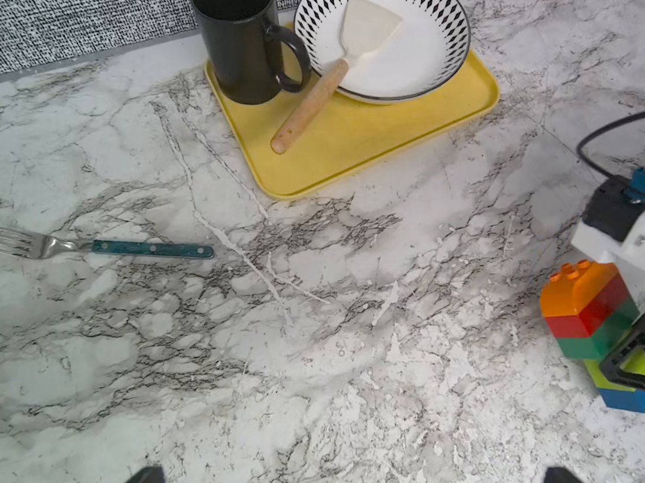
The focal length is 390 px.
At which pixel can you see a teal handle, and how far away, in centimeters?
[141,248], 37.8 centimeters

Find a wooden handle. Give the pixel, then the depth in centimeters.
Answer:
(371, 28), 48.6 centimeters

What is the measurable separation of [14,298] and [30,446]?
0.416ft

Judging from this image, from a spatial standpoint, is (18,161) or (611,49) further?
(611,49)

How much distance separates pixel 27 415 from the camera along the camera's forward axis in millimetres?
327

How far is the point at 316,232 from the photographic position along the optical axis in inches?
15.35

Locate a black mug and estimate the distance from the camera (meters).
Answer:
[239,36], 0.384 meters

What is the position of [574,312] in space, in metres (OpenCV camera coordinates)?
(0.195, 0.052, 0.283)

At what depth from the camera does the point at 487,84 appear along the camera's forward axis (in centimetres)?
45.9

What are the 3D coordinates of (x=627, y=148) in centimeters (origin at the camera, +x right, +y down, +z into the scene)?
(34.7, -9.9, 42.4)

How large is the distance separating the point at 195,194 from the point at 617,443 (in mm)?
446

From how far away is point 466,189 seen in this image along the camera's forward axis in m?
0.41

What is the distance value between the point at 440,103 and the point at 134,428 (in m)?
0.44

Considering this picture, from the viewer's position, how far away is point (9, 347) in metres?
0.35

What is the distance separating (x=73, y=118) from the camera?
0.45m

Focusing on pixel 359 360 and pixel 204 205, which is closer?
pixel 359 360

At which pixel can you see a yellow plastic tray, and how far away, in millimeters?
[378,147], 428 millimeters

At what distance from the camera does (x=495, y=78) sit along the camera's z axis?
1.537 ft

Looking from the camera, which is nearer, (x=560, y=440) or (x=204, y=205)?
(x=560, y=440)

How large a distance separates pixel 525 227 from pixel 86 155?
0.47 meters

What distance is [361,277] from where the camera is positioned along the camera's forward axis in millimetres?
370
